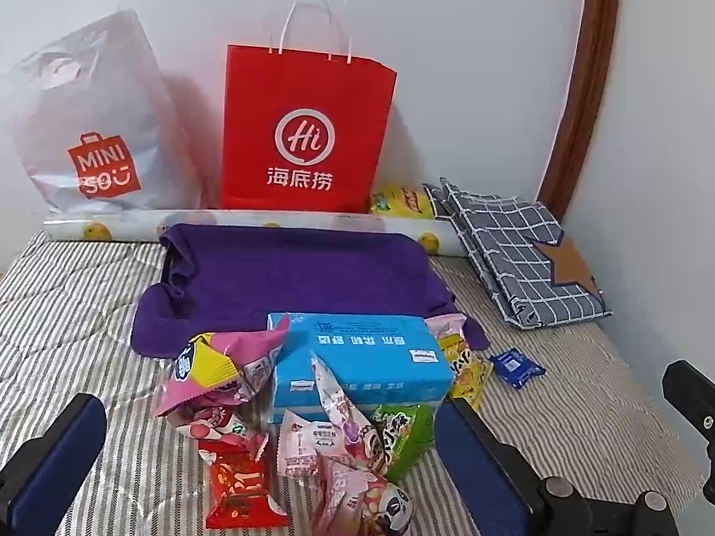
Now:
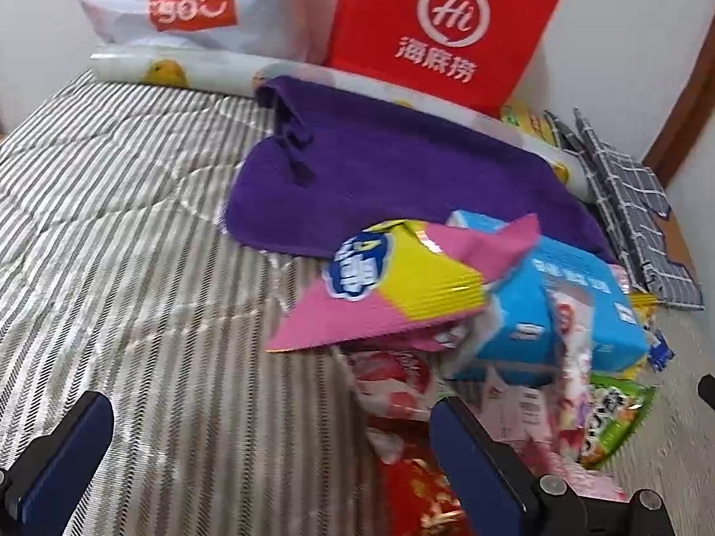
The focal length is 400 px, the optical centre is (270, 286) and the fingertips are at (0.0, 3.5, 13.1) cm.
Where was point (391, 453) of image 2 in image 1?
[209, 461]
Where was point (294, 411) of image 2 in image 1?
[164, 446]
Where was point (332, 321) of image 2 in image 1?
[176, 394]
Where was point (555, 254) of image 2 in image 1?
[346, 327]
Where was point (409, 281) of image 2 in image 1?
[203, 367]
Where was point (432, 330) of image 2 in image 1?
[230, 393]
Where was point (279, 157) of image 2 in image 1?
[163, 298]
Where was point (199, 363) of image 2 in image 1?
[114, 425]
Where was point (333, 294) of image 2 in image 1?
[176, 379]
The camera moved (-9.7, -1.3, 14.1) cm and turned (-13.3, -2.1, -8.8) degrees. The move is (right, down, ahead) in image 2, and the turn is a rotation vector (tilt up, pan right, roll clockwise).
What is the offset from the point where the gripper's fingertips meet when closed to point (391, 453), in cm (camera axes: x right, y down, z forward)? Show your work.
In image 1: (209, 461)
Lens distortion: too large to triangulate
Depth ≈ 14.6 cm
Right of the camera ≈ 4.9 cm
Down from the camera ≈ 6.7 cm
Offset = (right, down, depth) - fingertips = (4.9, 6.7, 14.6) - (0.0, 3.5, 13.1) = (4.9, 3.2, 1.5) cm
Between the fingers? no
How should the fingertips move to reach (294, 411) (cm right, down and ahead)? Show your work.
In image 1: (164, 446)
Lens distortion: too large to triangulate
Depth ≈ 17.3 cm
Right of the camera ≈ 1.1 cm
Down from the camera ≈ 5.6 cm
Offset = (right, down, depth) - fingertips = (1.1, 5.6, 17.3) - (0.0, 3.5, 13.1) = (1.1, 2.1, 4.2) cm
Between the fingers? no
